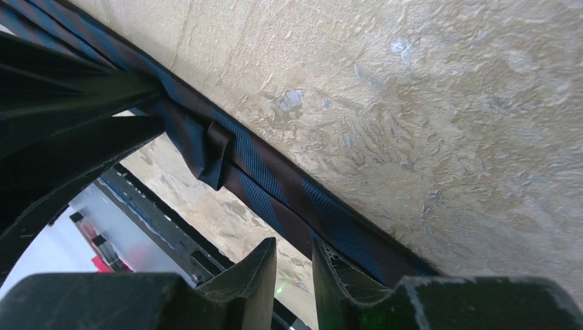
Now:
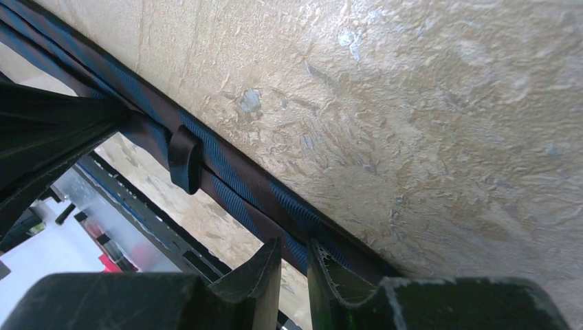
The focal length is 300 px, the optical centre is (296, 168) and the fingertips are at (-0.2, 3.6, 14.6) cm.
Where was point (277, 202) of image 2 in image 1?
[306, 198]
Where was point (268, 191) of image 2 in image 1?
[298, 187]
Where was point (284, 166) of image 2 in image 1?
[317, 164]
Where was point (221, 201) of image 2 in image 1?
[245, 197]
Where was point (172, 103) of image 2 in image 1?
[206, 100]
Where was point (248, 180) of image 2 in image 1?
[279, 176]
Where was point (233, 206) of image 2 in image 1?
[258, 202]
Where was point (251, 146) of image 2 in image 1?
[284, 144]
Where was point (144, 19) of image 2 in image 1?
[188, 21]
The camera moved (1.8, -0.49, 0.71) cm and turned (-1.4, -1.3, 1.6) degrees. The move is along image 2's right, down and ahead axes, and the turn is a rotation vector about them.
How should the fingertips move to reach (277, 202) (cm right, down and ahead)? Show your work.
In image 1: (306, 198)
Lens distortion: small
With the camera's turn undone = (306, 198) rotated by (1.4, 1.3, -1.6) degrees = (314, 190)
Shift in x = 314 − 277 = 37 px
Pixels from centre = 314 − 296 = 18 px
Depth = (focal length × move right − pixels from centre × move ahead) / shift = (300 × 1.8 − 18 × 0.71) / 37 = (540 − 12.78) / 37 = 527.22 / 37 = 14.2 cm
Right of the camera = (x − centre x) × depth / focal length = (277 − 296) × 14.2 / 300 = -0.9 cm
Down from the camera = (y − centre y) × depth / focal length = (202 − 168) × 14.2 / 300 = 1.6 cm
From the fingertips = (right, down, depth) − fingertips = (-0.9, 1.6, 14.2) − (-0.2, 3.6, 14.6) = (-0.7, -2.0, -0.4) cm
Between the fingers? maybe
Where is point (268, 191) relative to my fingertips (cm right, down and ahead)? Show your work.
In image 1: (298, 187)
Lens distortion: small
With the camera's turn undone = (298, 187) rotated by (1.4, 1.3, -1.6) degrees = (305, 179)
Shift in x = 305 − 268 = 37 px
Pixels from centre = 305 − 296 = 9 px
Depth = (focal length × move right − pixels from centre × move ahead) / shift = (300 × 1.8 − 9 × 0.71) / 37 = (540 − 6.39) / 37 = 533.61 / 37 = 14.4 cm
Right of the camera = (x − centre x) × depth / focal length = (268 − 296) × 14.4 / 300 = -1.3 cm
Down from the camera = (y − centre y) × depth / focal length = (191 − 168) × 14.4 / 300 = 1.1 cm
From the fingertips = (right, down, depth) − fingertips = (-1.3, 1.1, 14.4) − (-0.2, 3.6, 14.6) = (-1.1, -2.5, -0.2) cm
Between the fingers? no
